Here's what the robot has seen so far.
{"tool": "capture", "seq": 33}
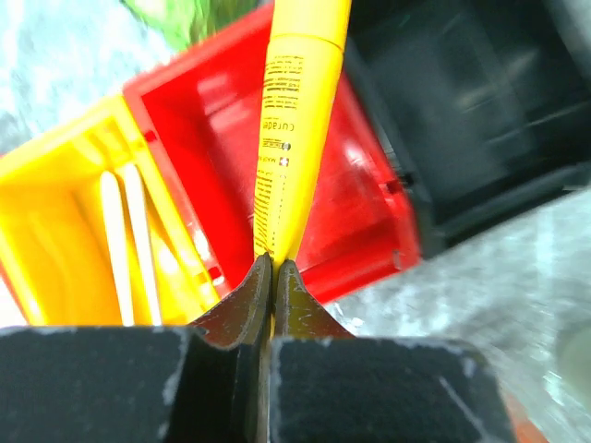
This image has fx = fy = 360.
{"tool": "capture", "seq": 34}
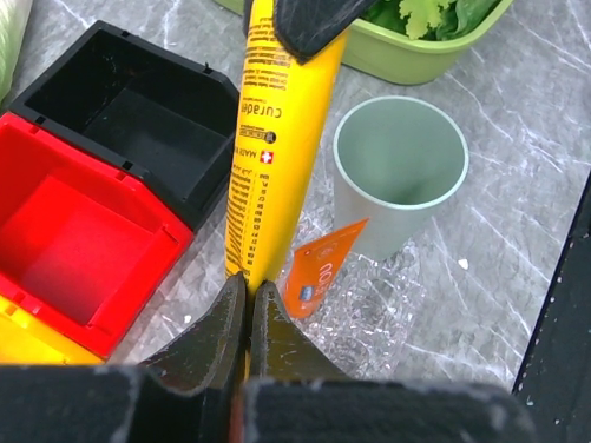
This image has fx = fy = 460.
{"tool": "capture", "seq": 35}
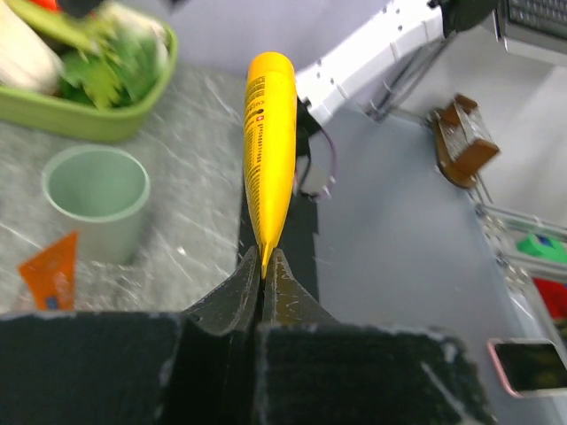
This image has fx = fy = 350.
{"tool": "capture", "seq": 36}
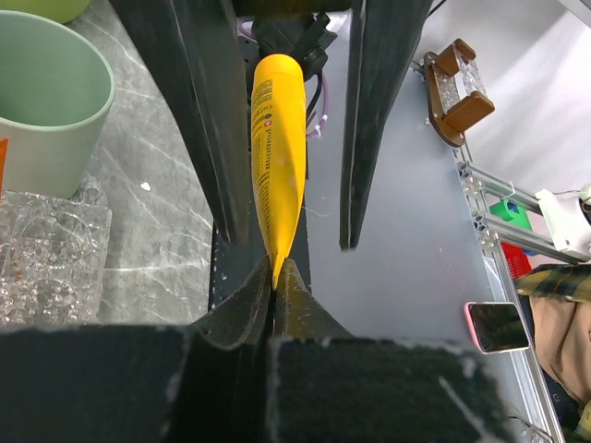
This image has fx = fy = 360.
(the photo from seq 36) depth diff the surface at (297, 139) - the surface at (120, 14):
0.09 metres
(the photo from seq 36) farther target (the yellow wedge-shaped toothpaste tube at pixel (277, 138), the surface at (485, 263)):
the surface at (485, 263)
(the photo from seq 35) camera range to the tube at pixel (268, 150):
0.15 metres
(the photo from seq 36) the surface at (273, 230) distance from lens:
0.13 metres
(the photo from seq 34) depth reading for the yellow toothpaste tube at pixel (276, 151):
0.13 metres
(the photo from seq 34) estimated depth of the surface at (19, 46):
0.48 metres
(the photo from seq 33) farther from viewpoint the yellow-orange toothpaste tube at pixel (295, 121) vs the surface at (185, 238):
the surface at (185, 238)
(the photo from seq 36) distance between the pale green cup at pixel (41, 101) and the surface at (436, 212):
0.56 metres
